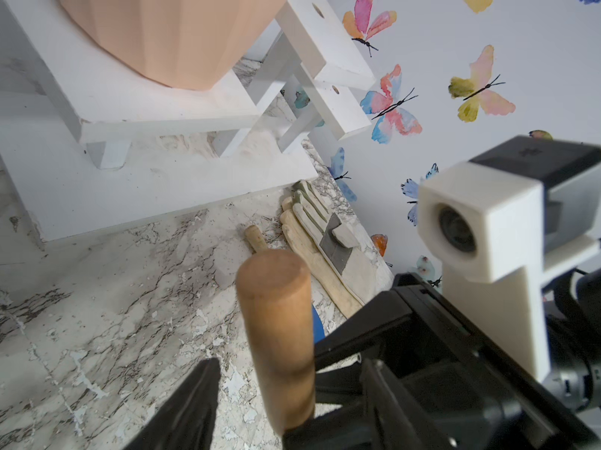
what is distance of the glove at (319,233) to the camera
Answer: 48.9 cm
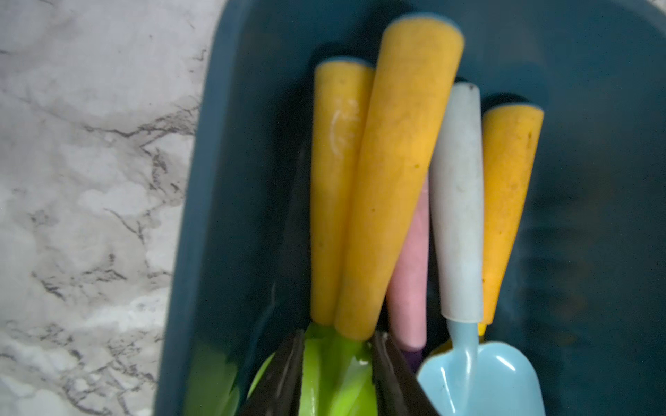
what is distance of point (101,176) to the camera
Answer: 10.6 cm
